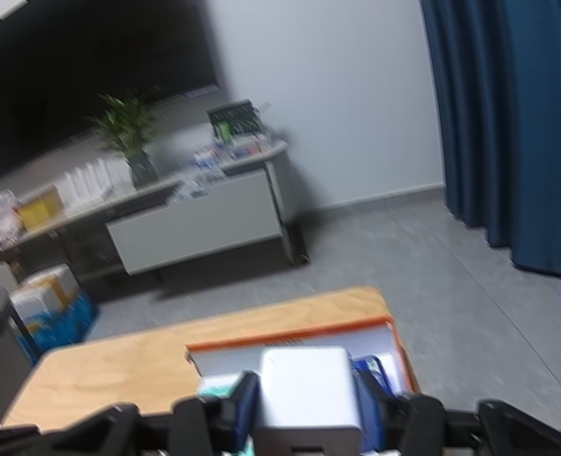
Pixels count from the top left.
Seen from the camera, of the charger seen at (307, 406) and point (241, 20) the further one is point (241, 20).
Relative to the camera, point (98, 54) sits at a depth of 4.6 feet.
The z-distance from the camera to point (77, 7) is 4.3 feet.
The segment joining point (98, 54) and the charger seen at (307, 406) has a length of 5.6 feet.
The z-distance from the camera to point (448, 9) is 3.7 feet.
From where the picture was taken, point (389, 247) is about 4.7 feet away.
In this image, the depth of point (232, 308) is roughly 4.2 feet.
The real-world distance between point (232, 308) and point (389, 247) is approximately 2.1 feet.
